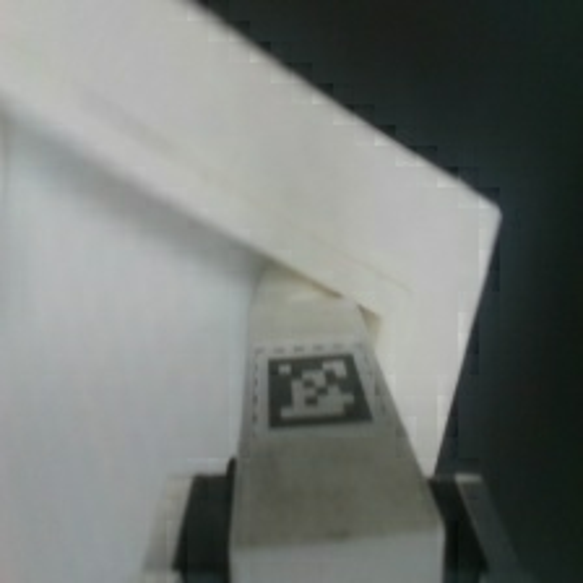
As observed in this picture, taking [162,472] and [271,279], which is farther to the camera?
[162,472]

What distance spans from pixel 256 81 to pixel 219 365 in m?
0.065

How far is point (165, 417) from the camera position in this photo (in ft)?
0.503

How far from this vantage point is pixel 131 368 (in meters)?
0.149

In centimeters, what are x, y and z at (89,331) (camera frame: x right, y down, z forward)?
(-7.3, 0.9, 14.6)

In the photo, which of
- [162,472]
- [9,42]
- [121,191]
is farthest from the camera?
[162,472]

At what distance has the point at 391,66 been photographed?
13.6 centimetres

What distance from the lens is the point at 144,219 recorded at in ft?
0.457

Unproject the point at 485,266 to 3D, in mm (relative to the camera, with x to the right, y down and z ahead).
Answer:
(56, -3, 121)

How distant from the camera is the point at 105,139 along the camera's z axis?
10.9 cm

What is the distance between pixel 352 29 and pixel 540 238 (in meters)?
0.081

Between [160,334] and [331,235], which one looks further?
[160,334]

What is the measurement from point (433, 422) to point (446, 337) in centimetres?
1.6

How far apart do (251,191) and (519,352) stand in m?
0.112

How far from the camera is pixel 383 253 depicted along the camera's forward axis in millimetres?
119

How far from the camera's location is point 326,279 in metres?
0.119

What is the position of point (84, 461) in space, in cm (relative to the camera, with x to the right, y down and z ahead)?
(-7.9, 3.7, 15.5)

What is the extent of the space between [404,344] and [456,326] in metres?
0.016

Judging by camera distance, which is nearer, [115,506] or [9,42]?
[9,42]

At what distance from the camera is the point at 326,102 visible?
110 millimetres

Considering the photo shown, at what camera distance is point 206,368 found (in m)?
0.150

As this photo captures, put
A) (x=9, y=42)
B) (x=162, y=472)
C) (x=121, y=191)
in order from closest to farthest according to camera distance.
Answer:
(x=9, y=42) < (x=121, y=191) < (x=162, y=472)

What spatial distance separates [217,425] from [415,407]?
72mm
